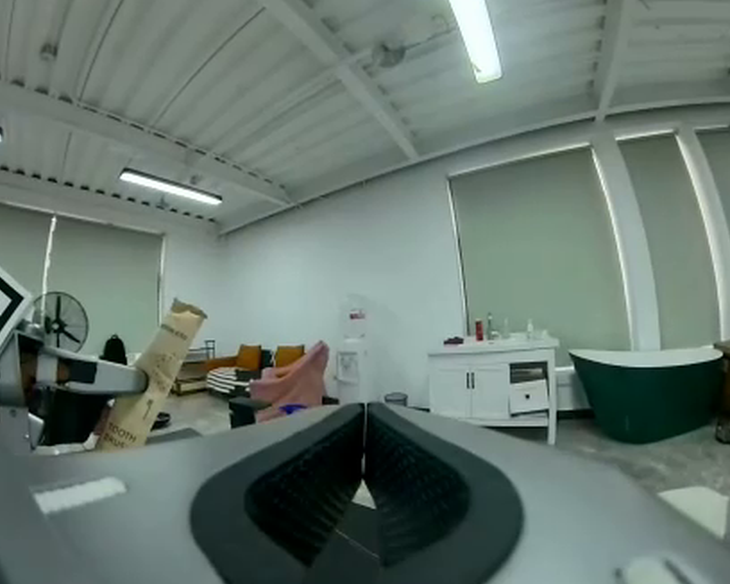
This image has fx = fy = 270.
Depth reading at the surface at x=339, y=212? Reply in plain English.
The estimated depth of the surface at x=339, y=212 from the camera is 3.21 m.
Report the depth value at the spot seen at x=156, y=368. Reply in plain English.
From the viewpoint of this photo, the spot seen at x=156, y=368 is 0.23 m away.
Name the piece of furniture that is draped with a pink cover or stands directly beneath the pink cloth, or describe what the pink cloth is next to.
Next to the orange cushions
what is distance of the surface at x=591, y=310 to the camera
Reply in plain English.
The distance from the camera to the surface at x=591, y=310 is 1.93 m.
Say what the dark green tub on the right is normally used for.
Taking a bath
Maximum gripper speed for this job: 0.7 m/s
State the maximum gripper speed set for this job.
0.7 m/s
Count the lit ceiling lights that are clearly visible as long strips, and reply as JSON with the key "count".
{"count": 2}
